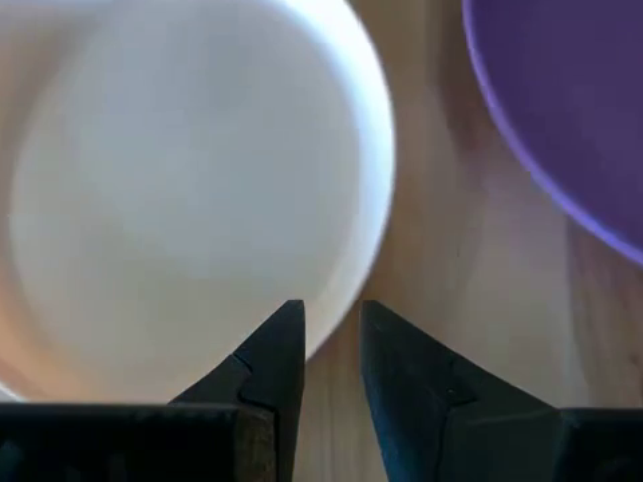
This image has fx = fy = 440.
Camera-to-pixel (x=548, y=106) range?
14.1 centimetres.
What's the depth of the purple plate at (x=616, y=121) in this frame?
14.4 centimetres.
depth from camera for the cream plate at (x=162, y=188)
17.1 centimetres.
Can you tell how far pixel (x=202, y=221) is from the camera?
16.8 centimetres.
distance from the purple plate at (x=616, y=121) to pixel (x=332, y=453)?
14.6 centimetres.
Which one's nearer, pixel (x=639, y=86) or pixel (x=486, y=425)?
Pixel (x=486, y=425).
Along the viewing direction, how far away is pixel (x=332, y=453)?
15.3 centimetres.
